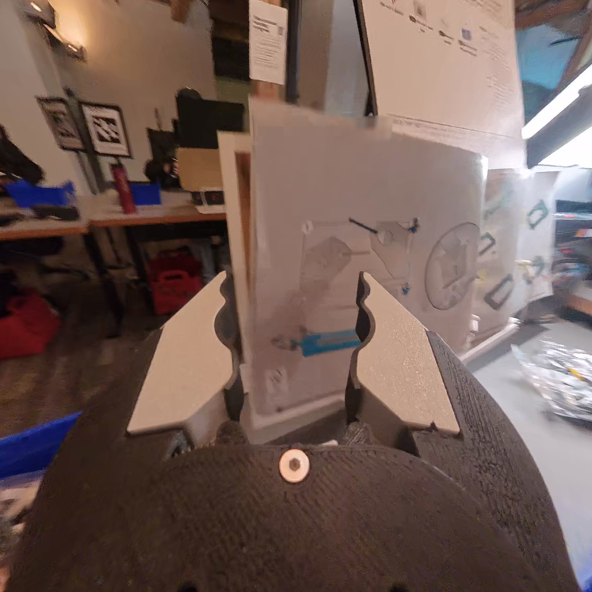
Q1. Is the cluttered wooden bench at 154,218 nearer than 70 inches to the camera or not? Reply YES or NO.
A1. YES

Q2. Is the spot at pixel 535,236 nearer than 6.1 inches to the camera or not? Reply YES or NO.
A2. NO

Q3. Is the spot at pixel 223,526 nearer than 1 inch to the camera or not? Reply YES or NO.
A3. NO

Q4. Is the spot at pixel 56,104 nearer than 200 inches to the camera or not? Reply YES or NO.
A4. YES

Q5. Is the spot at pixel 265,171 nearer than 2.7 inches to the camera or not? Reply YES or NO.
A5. NO

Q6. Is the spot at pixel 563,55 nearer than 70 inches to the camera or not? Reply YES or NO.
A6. NO

